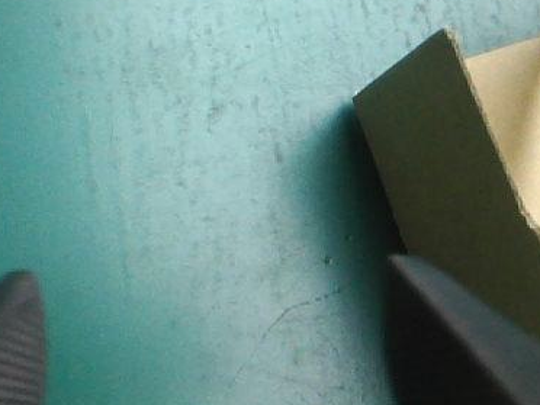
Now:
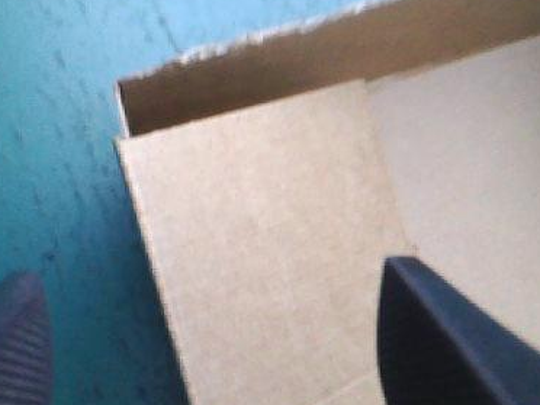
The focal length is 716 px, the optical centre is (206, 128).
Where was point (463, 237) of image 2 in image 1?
out of view
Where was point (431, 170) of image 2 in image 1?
out of view
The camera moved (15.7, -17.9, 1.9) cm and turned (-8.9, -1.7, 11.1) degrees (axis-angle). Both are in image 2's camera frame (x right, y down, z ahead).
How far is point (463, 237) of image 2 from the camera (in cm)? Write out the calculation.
Same point in image 1: out of view, so can't triangulate
Estimated depth: about 30.4 cm
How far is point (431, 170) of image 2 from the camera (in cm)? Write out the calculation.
Same point in image 1: out of view, so can't triangulate
Estimated depth: about 30.5 cm
